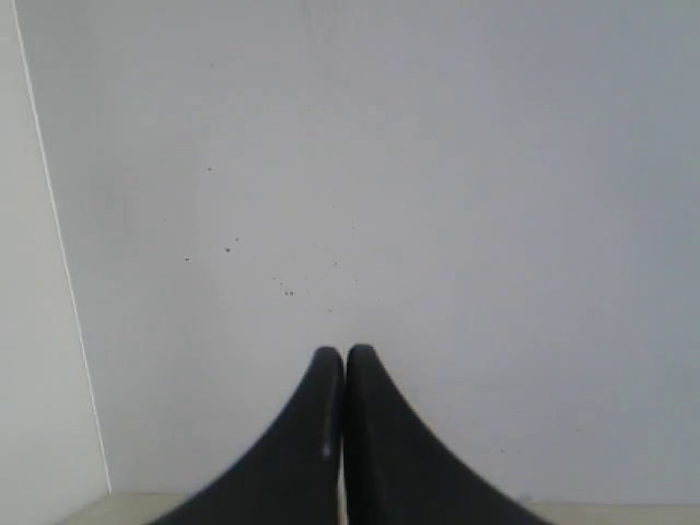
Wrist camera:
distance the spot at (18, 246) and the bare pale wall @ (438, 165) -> 0.509 meters
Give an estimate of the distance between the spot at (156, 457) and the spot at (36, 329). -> 0.229 meters
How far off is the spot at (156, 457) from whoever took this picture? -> 0.728 meters
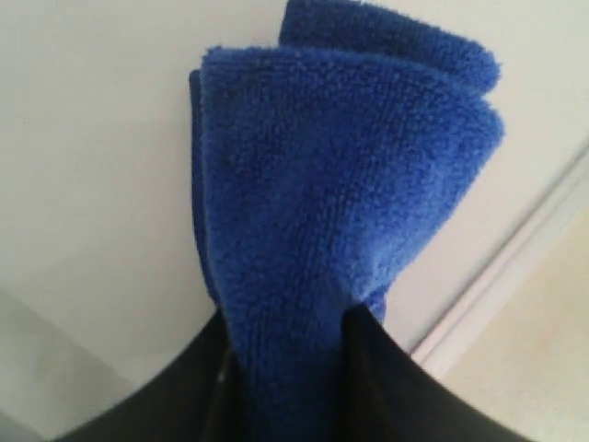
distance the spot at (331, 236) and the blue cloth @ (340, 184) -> 0.010 meters
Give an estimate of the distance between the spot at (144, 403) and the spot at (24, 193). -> 0.078 meters
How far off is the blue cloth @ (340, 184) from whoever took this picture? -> 0.091 meters
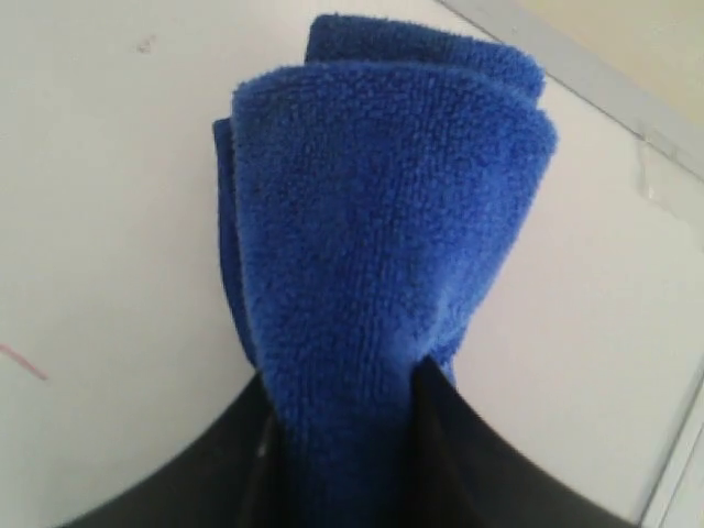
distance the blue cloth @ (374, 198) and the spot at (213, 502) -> 0.050 meters
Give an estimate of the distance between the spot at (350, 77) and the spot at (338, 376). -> 0.049 meters
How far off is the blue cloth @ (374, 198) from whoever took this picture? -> 0.089 meters
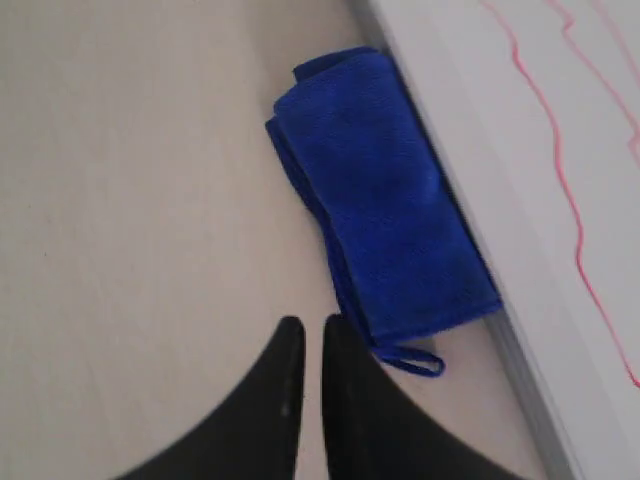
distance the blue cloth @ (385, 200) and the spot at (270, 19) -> 0.147 meters
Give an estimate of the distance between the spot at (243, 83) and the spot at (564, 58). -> 0.189 meters
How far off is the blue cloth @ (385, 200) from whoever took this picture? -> 0.237 meters
